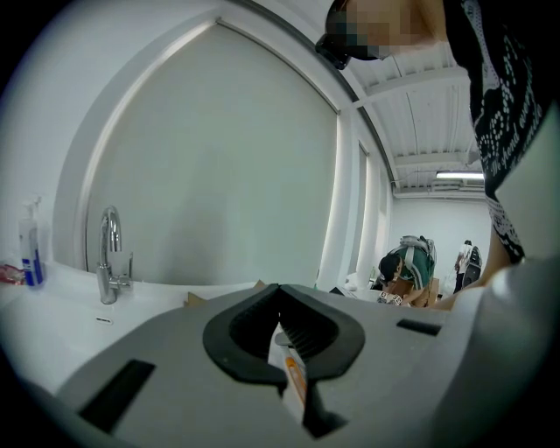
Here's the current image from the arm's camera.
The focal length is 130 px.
Input: Tell me the distance between the camera and point column 247, row 281. Report lengths in centimetres. Number only.
Output: 70.8
Input: distance point column 247, row 281 and point column 327, row 113
Report lengths in centimetres. Number only.
Output: 161.9
Input: At what distance from the camera does point column 249, row 131 appear in centimetres? Number only.
Output: 62.3
